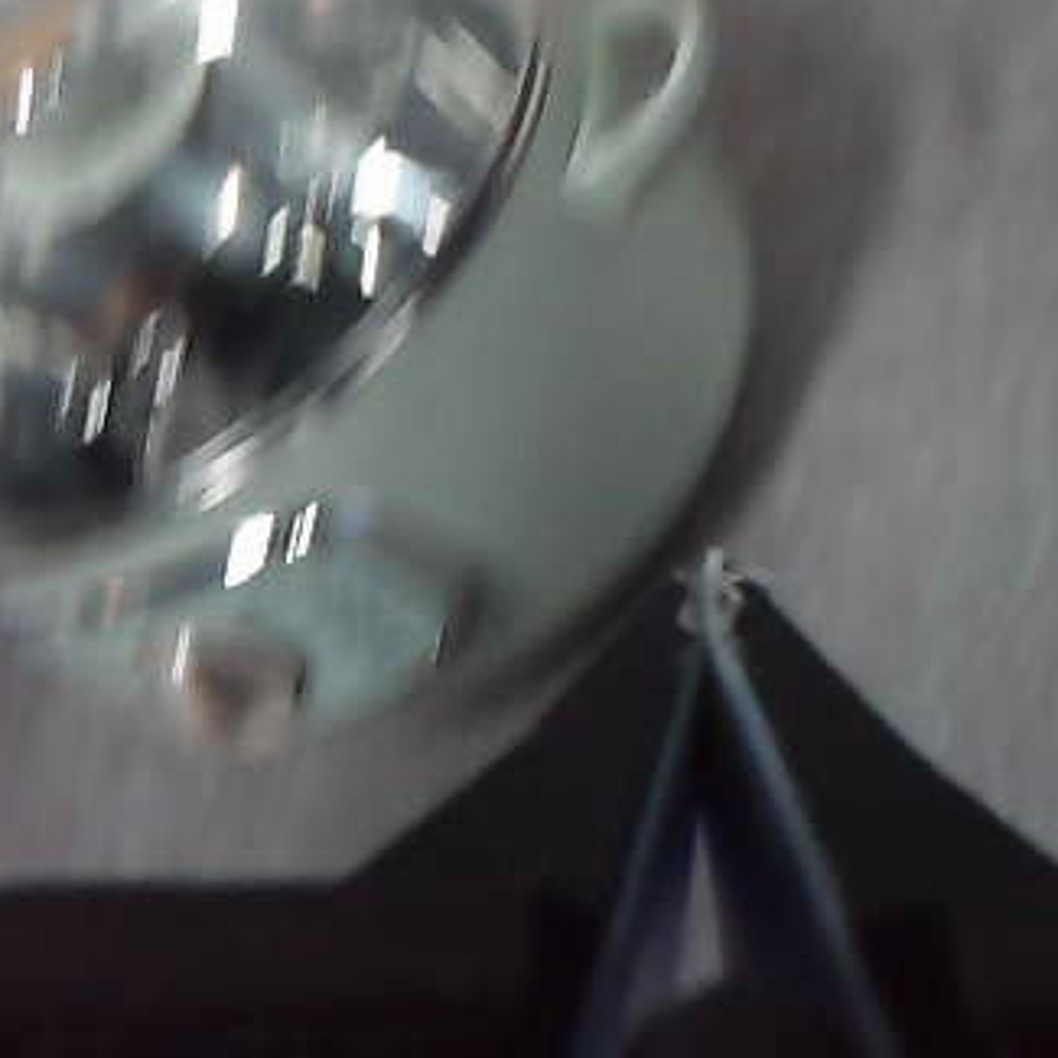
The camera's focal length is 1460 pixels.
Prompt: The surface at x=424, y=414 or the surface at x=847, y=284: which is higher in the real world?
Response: the surface at x=424, y=414

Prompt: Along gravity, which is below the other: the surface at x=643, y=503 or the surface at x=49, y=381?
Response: the surface at x=643, y=503

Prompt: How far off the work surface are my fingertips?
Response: 23.0 cm

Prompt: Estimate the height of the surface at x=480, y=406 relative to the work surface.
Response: 9.8 cm

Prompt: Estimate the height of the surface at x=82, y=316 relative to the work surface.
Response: 9.3 cm

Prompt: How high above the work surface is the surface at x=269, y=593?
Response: 10.4 cm

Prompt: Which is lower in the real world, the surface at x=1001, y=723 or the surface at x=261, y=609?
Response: the surface at x=1001, y=723

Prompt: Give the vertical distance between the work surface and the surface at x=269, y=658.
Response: 8.7 cm

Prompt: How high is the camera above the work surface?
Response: 33.9 cm

